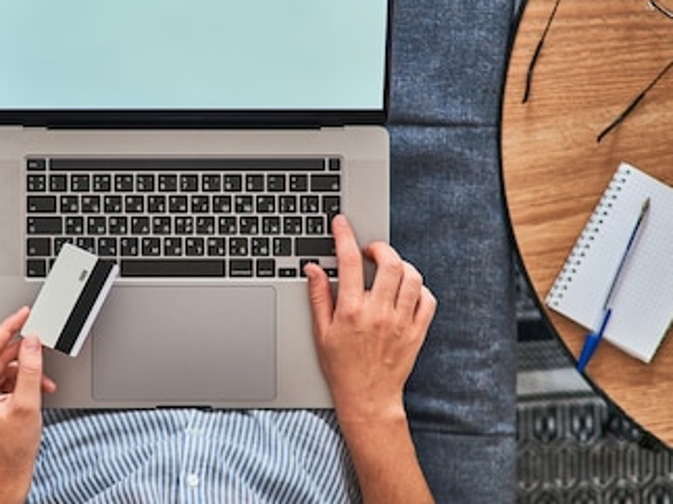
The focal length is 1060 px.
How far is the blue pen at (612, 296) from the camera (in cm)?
111.2
